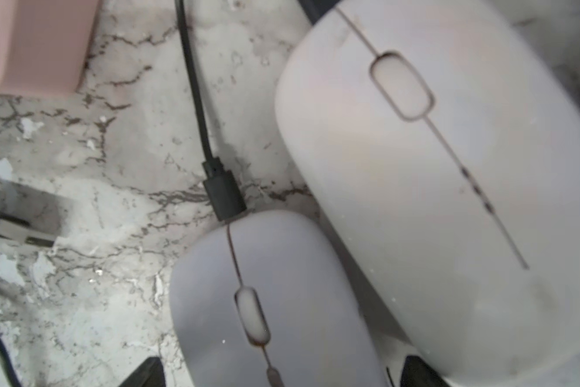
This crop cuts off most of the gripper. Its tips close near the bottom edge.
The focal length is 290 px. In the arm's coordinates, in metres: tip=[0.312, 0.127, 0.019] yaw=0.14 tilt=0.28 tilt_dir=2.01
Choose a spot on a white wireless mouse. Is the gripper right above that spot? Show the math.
White wireless mouse: at (445, 148)
Spot straight below the gripper: (276, 376)
Offset right in the picture ≈ 0.038 m
Offset up in the picture ≈ 0.067 m
Picture right, in the arm's axes = (cos(yaw), sin(yaw)) = (cos(0.14), sin(0.14)) = (0.990, 0.140)
Picture up, in the arm's axes = (-sin(yaw), cos(yaw)) = (-0.140, 0.990)
Move = offset right * picture right + offset up * picture up = 0.038 * (0.990, 0.140) + 0.067 * (-0.140, 0.990) = (0.028, 0.072) m
New position = tip + move = (0.312, 0.127) + (0.028, 0.072) = (0.340, 0.199) m
Distance to move = sqrt(0.028^2 + 0.072^2) = 0.077 m
Lined up (within 0.02 m)? 0.077 >= 0.02, so no
